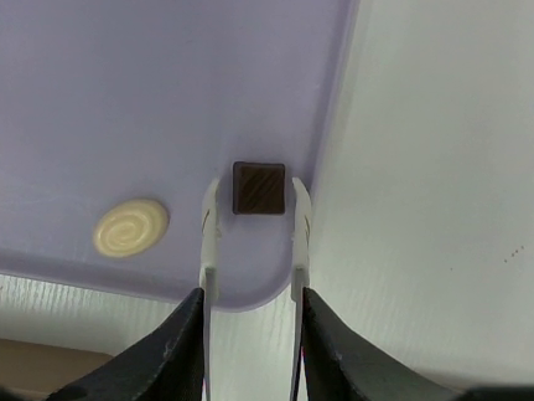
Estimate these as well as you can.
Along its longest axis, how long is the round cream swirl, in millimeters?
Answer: 39 millimetres
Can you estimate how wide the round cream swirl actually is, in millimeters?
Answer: 26 millimetres
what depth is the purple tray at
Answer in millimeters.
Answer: 239 millimetres
